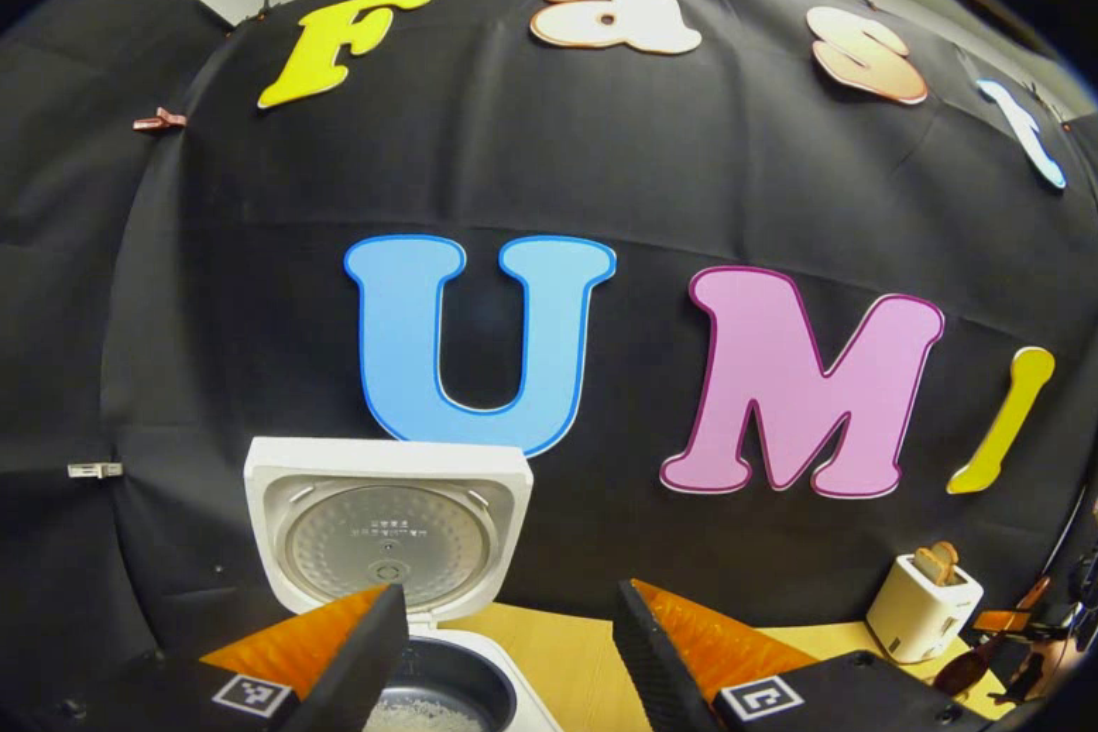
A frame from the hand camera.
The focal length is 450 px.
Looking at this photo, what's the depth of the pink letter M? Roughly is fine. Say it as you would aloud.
Forty-six centimetres

